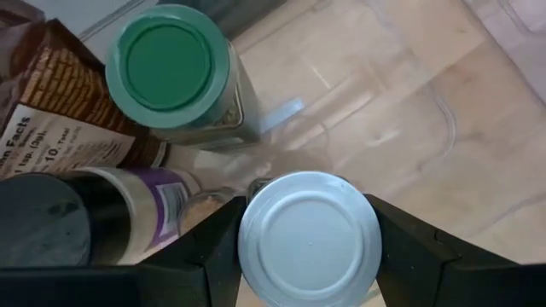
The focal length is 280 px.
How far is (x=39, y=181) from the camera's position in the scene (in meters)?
0.09

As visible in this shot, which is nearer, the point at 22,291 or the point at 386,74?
the point at 22,291

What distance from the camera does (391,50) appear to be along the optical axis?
0.657 ft

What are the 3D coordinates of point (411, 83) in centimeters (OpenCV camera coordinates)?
(9.9, -5.3, 19.9)

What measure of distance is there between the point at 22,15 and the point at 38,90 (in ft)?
0.08

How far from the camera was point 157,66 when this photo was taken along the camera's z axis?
0.300 feet

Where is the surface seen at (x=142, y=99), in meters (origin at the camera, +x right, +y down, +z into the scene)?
(-0.044, -0.019, 0.090)

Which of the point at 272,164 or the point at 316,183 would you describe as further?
the point at 272,164

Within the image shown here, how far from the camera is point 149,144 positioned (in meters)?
0.17

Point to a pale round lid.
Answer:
(309, 237)

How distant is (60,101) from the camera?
0.348ft

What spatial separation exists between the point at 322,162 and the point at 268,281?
128 millimetres

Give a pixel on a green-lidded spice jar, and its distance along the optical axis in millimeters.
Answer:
(171, 70), 91 millimeters

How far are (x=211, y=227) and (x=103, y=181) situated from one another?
0.06m

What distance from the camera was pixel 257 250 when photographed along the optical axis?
0.270 feet

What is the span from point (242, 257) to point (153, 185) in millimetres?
82

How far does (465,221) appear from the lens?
19.3cm

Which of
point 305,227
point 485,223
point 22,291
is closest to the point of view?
point 22,291

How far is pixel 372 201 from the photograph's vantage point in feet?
0.31
